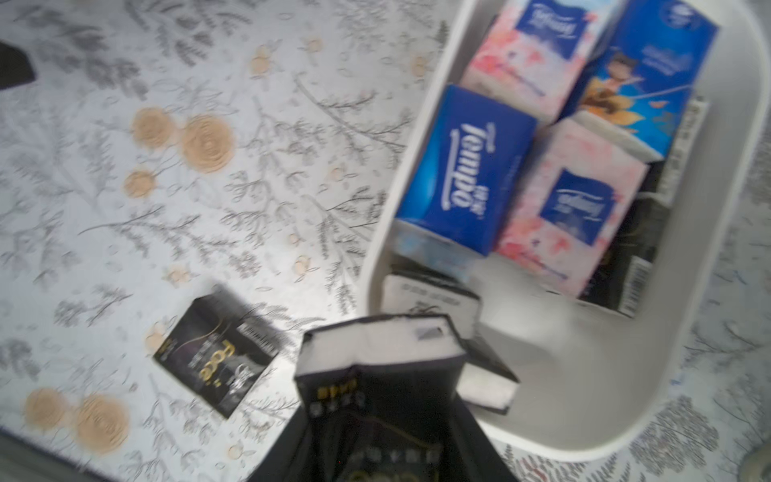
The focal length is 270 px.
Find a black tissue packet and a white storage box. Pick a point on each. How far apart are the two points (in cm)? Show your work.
Black tissue packet: pixel (218, 350), depth ≈ 17.1 cm
White storage box: pixel (603, 378), depth ≈ 16.1 cm
Difference across the image ≈ 23.7 cm
Depth difference = 17.1 - 16.1 = 1.0 cm
Straight-line distance = √(difference across the image² + depth difference²) = √(23.7² + 1.0²) = 23.7 cm
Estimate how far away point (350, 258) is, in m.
0.197
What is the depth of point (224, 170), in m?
0.195
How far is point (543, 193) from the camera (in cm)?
13.8
